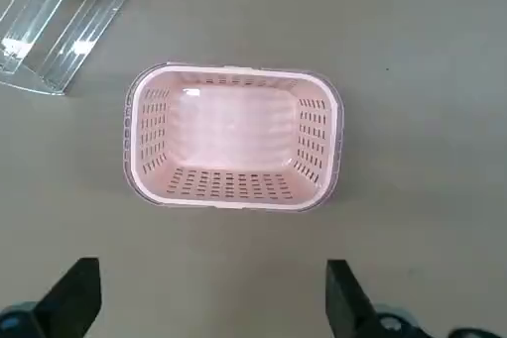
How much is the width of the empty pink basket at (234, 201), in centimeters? Around 19.8 cm.
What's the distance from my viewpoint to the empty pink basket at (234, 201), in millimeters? Around 554 mm.
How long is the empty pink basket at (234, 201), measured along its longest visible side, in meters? Around 0.300 m.
